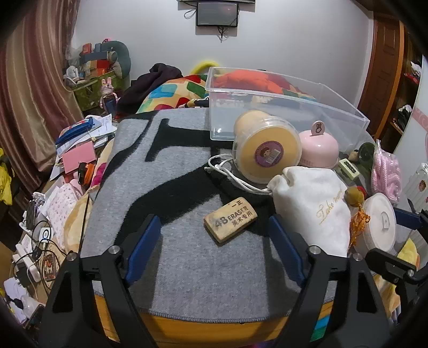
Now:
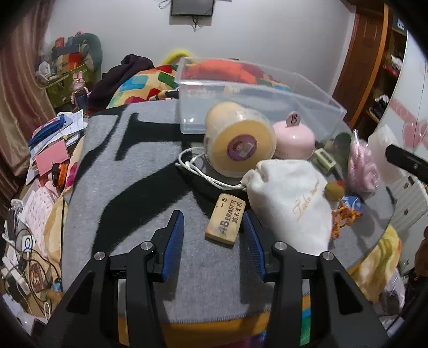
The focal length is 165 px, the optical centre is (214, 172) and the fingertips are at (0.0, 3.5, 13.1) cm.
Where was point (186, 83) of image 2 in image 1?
[215, 90]
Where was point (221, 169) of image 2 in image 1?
[248, 174]
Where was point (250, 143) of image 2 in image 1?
[276, 149]
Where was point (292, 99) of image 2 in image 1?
[318, 110]
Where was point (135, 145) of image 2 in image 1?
[165, 148]
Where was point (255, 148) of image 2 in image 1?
[281, 155]
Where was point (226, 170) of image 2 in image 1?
[253, 176]
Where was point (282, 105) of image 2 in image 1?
[308, 116]
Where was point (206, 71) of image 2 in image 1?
[234, 81]
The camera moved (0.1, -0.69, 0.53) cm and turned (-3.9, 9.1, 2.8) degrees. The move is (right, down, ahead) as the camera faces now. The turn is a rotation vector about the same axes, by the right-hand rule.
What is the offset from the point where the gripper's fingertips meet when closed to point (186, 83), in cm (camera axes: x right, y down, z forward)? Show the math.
In image 1: (215, 90)
Lens distortion: too large to triangulate
Depth ≈ 15.0 cm
Right of the camera ≈ -2.9 cm
Down from the camera ≈ -9.2 cm
Offset = (right, down, depth) − fingertips = (-2.9, -9.2, 15.0) − (0.0, 3.5, 13.1) = (-2.9, -12.7, 1.9) cm
Is that point where the fingertips would close? no
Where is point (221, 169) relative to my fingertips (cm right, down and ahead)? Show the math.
In image 1: (248, 174)
Lens distortion: small
Without the rotation = (248, 174) rotated by (3.9, -9.1, -2.8) degrees = (221, 162)
Parallax in y = 162 − 169 = -7 px, too small to triangulate
Depth ≈ 15.2 cm
Right of the camera = (x − centre x) × depth ÷ focal length = (221 − 214) × 15.2 ÷ 165 = 0.6 cm
Down from the camera = (y − centre y) × depth ÷ focal length = (169 − 172) × 15.2 ÷ 165 = -0.3 cm
Offset = (right, down, depth) − fingertips = (0.6, -0.3, 15.2) − (0.0, 3.5, 13.1) = (0.6, -3.8, 2.1) cm
Is that point where the fingertips would close? no
